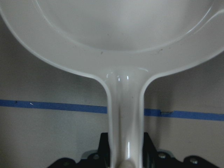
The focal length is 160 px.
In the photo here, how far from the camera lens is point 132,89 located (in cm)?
13.8

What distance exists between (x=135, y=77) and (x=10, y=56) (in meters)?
0.16

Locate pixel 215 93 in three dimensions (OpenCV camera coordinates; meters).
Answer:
(0.123, 0.011, 0.194)

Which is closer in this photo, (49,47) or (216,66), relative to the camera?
(49,47)

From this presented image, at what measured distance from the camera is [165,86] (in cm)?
19.6

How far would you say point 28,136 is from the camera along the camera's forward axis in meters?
0.23

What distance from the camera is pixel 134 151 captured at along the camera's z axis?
13.8cm

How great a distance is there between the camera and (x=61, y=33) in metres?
0.17

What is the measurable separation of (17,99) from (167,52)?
196 mm

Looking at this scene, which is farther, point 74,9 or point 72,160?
point 74,9

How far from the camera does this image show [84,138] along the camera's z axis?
22.1 centimetres

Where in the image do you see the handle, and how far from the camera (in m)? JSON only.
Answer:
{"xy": [126, 119], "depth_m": 0.137}

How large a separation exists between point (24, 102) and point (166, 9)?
0.20 m

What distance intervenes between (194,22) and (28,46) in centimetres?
16.2

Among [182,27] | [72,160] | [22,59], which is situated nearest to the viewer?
[72,160]

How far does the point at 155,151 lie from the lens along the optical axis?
12.0 cm

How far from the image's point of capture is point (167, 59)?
153 mm

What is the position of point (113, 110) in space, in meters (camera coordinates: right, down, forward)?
(0.001, 0.022, 0.136)
